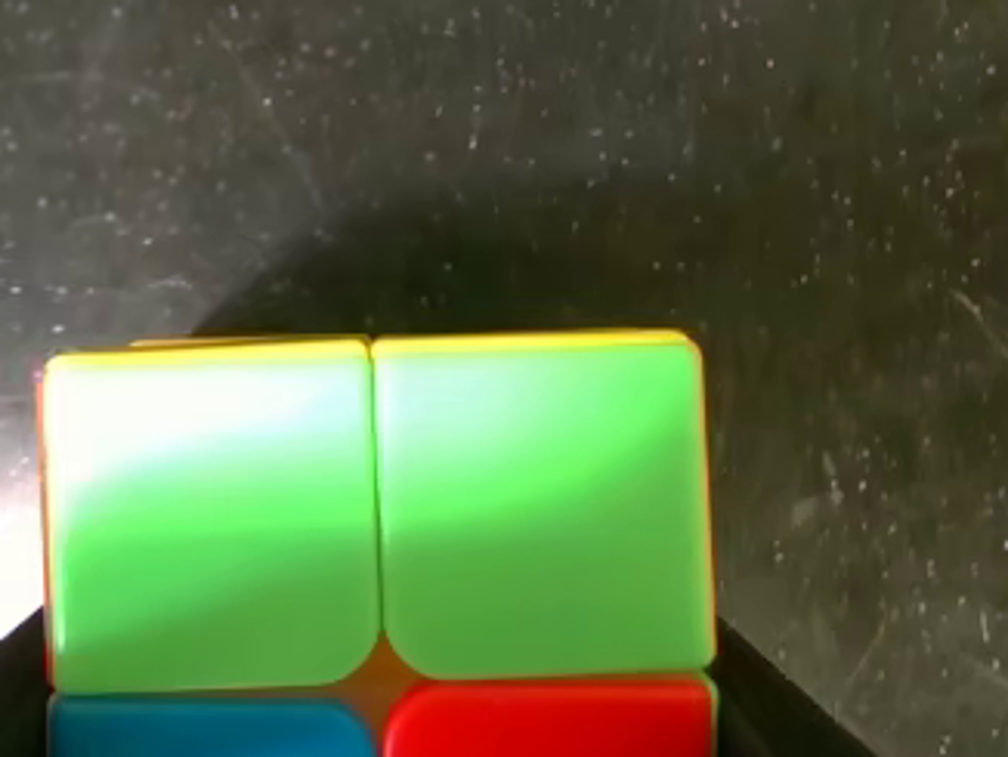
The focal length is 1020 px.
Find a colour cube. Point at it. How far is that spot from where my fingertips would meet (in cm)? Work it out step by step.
Where the fingertips would meet: at (387, 617), depth ≈ 9.9 cm
Colour cube: at (378, 526), depth ≈ 7.8 cm
Ahead = object depth − fingertip depth = 7.8 − 9.9 = -2.1 cm
Right of the fingertips ≈ -0.1 cm
Down from the fingertips ≈ -1.4 cm
Distance = √(ahead² + right² + down²) = √((-2.1)² + (-0.1)² + (-1.4)²) = 2.5 cm
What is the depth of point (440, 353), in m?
0.079
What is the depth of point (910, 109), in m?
0.129
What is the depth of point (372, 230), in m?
0.129
